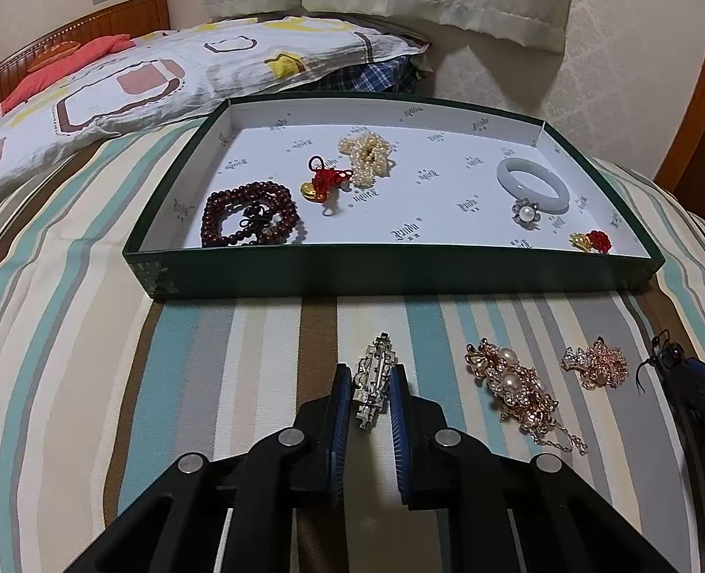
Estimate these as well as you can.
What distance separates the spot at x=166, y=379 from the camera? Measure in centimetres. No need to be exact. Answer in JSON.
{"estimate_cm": 12}
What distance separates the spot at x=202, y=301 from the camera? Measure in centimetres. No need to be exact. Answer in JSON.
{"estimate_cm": 15}
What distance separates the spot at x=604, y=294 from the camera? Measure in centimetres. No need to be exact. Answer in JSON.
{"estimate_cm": 17}
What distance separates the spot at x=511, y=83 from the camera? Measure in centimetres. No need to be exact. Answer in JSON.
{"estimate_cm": 67}
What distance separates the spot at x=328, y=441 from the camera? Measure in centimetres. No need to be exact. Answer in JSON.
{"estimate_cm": 8}
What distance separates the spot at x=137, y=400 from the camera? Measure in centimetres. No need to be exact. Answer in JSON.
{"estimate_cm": 12}
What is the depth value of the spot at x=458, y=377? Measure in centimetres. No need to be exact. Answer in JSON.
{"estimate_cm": 13}
